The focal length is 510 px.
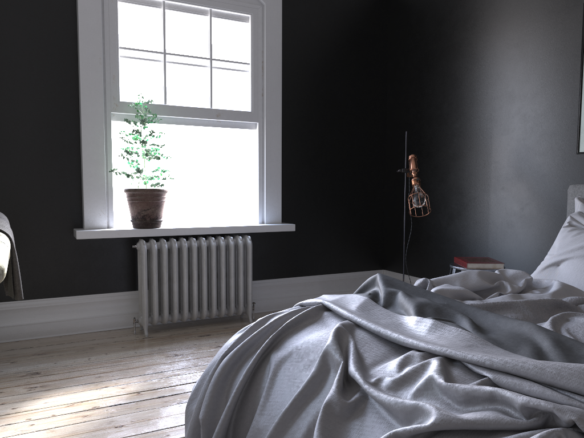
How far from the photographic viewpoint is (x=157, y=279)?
14.1 ft

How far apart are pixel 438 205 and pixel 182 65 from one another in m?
2.79

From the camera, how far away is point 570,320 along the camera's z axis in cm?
216

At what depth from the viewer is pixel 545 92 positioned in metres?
3.98

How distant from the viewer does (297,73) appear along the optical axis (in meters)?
5.20

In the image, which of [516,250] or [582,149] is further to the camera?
[516,250]

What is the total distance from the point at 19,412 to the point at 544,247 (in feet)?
12.6

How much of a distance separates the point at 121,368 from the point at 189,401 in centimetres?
136

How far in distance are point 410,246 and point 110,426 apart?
3.68 meters

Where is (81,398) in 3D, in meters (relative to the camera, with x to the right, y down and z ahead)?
(-1.26, 1.01, 3.02)

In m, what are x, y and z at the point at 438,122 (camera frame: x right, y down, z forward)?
(1.45, -1.06, 5.03)

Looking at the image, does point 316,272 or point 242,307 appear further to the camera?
point 316,272

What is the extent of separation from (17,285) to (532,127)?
12.8 feet

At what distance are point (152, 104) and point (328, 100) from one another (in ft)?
6.18

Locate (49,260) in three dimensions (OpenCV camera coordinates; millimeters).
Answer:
(-2045, 268, 4261)

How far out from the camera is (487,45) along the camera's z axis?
446 centimetres

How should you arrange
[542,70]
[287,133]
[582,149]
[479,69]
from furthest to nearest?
[287,133], [479,69], [542,70], [582,149]

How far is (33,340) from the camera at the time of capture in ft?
13.7

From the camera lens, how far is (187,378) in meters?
3.35

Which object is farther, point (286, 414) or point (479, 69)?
point (479, 69)

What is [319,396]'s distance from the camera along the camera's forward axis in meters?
1.82

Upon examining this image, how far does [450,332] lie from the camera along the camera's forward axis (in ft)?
6.15

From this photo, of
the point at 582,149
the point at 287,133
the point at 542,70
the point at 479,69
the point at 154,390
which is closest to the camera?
the point at 154,390
